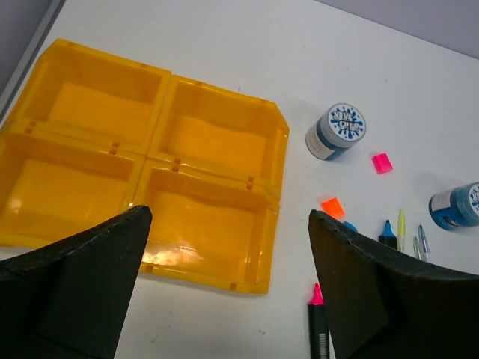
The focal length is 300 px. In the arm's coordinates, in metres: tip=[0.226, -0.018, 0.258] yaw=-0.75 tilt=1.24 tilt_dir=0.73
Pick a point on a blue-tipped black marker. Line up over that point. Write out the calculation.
Blue-tipped black marker: pixel (388, 238)
Going straight down, the gripper lands at: (188, 259)
Error right in the picture ≈ 0.291 m
Error up in the picture ≈ 0.036 m
Picture right, in the arm's axes = (cos(yaw), sin(yaw)) = (cos(-0.75), sin(-0.75)) = (0.732, -0.682)
Picture up, in the arm's axes = (-sin(yaw), cos(yaw)) = (0.682, 0.732)
Move = error right × picture right + error up × picture up = 0.291 × (0.732, -0.682) + 0.036 × (0.682, 0.732) = (0.238, -0.172) m
Goal = tip + move = (0.226, -0.018) + (0.238, -0.172) = (0.464, -0.190) m
Distance to move = √(0.238² + (-0.172)²) = 0.294 m
Already lined up (within 0.02 m)? 0.294 ≥ 0.02, so no
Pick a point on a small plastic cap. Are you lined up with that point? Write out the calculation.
Small plastic cap: pixel (383, 164)
Going straight down, the gripper lands at: (188, 259)
Error right in the picture ≈ 0.308 m
Error up in the picture ≈ 0.160 m
Picture right, in the arm's axes = (cos(yaw), sin(yaw)) = (cos(-0.75), sin(-0.75)) = (0.732, -0.682)
Picture up, in the arm's axes = (-sin(yaw), cos(yaw)) = (0.682, 0.732)
Move = error right × picture right + error up × picture up = 0.308 × (0.732, -0.682) + 0.160 × (0.682, 0.732) = (0.335, -0.093) m
Goal = tip + move = (0.226, -0.018) + (0.335, -0.093) = (0.561, -0.111) m
Distance to move = √(0.335² + (-0.093)²) = 0.348 m
Lined up (within 0.02 m)? 0.348 ≥ 0.02, so no
